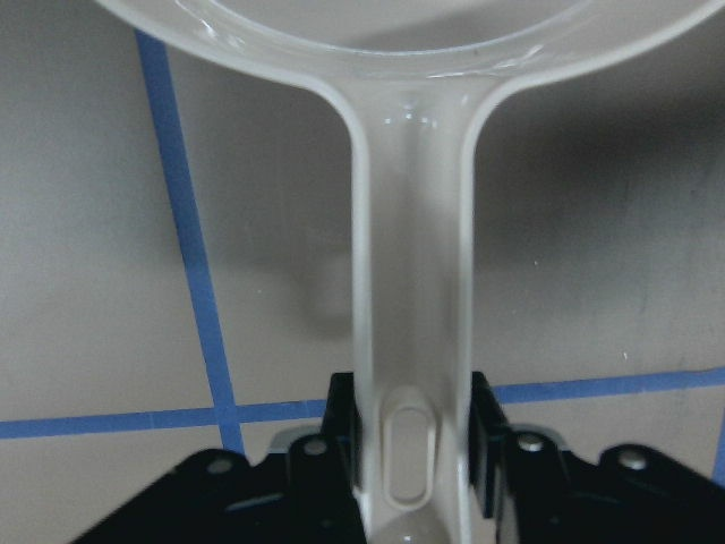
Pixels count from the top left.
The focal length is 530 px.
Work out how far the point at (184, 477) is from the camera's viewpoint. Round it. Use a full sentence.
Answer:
The point at (184, 477) appears at a camera distance of 10 cm.
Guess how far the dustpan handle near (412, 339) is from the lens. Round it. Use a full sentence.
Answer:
The dustpan handle near (412, 339) sits 16 cm from the camera.
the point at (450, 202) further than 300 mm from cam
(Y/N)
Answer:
N
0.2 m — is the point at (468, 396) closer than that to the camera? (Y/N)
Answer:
Y
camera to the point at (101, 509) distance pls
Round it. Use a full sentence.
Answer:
The distance from the camera to the point at (101, 509) is 26 cm.
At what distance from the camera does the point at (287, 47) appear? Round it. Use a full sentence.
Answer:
The camera is separated from the point at (287, 47) by 18 cm.
